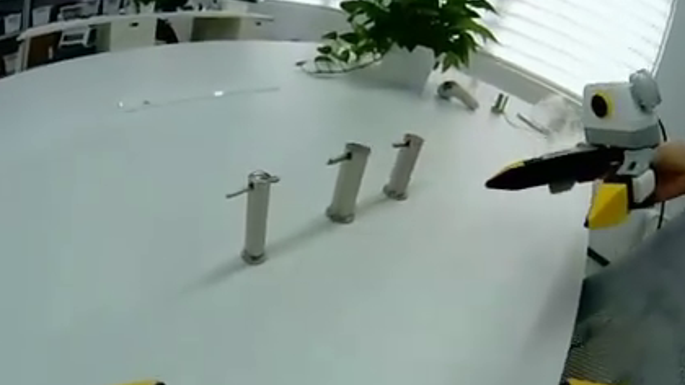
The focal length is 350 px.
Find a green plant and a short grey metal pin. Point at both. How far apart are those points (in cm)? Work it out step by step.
Green plant: at (408, 13), depth ≈ 71.6 cm
Short grey metal pin: at (411, 144), depth ≈ 31.5 cm
Gap in the image plane ≈ 46.8 cm
Depth gap = 71.6 − 31.5 = 40.1 cm
Straight-line distance = √(gap in the image plane² + depth gap²) = √(46.8² + 40.1²) = 61.6 cm
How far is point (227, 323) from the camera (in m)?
0.184
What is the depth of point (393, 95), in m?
0.743
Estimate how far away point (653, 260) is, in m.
0.245
